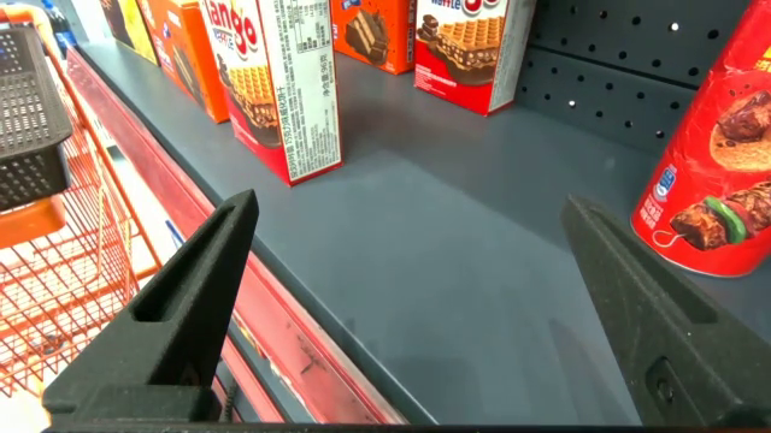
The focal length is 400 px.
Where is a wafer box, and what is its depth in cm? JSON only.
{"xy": [472, 31], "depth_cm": 35.0}
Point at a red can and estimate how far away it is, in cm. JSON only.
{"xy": [702, 212], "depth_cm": 21.5}
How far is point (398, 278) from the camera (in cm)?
22.4
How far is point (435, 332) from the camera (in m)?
0.20
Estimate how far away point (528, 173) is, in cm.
30.4
